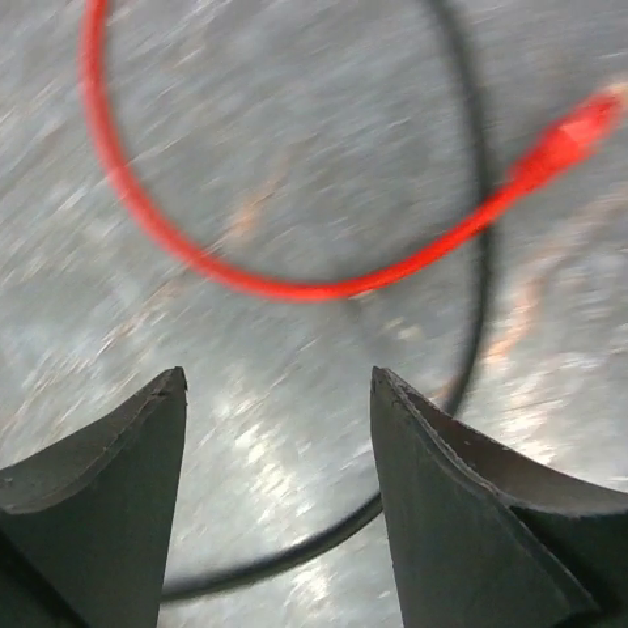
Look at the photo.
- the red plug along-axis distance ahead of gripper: 0.08 m
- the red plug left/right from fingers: 0.09 m right
